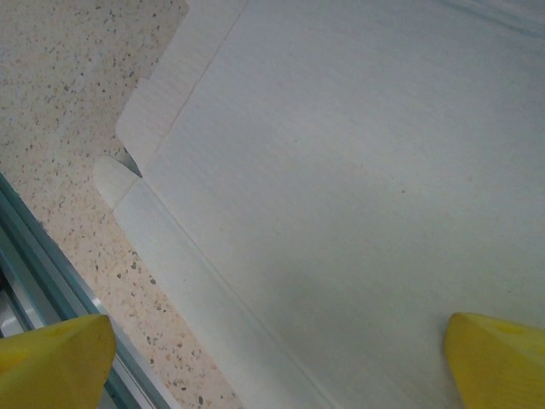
distance from camera to the spot at (140, 247) (cm):
17.1
estimated depth of the spot at (160, 336) (cm):
15.8
d_depth(the spot at (78, 227), the spot at (479, 242)) (cm):
10.2
estimated depth of the spot at (194, 58) (cm):
16.7
the spot at (426, 329) z distance from camera (cm):
10.3
the spot at (445, 174) range from camera (cm):
10.5
dist the spot at (479, 242) to the spot at (194, 58) (cm):
14.9
